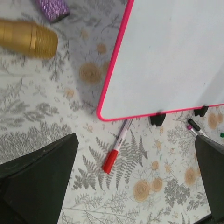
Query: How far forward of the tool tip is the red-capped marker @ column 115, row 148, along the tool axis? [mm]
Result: 98 mm.
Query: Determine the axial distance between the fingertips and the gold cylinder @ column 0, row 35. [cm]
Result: 14.5 cm.
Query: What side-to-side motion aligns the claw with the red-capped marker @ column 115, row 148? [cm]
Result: Left by 3.7 cm.
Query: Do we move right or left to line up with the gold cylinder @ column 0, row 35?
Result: Left.
